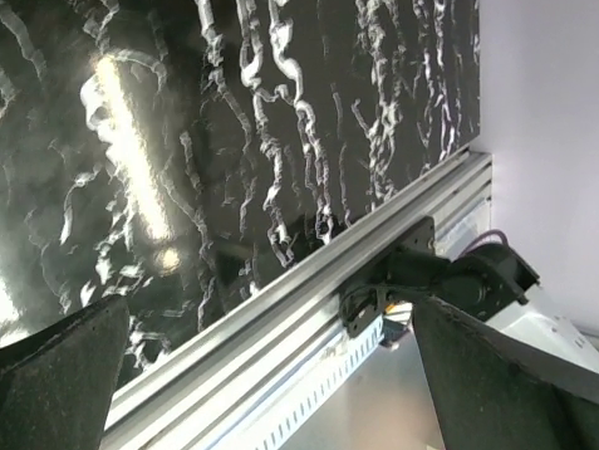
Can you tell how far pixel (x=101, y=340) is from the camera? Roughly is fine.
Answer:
I'd say 12 cm.
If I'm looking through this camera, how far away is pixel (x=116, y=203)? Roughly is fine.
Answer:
The camera is 31 cm from pixel (x=116, y=203).
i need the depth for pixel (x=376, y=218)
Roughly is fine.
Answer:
Close to 56 cm.
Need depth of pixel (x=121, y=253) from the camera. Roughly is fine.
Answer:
32 cm from the camera.
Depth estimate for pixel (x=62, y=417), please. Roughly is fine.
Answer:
The depth is 10 cm.
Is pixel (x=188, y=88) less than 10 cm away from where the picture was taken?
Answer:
No
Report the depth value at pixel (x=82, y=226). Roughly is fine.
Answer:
Its depth is about 30 cm.
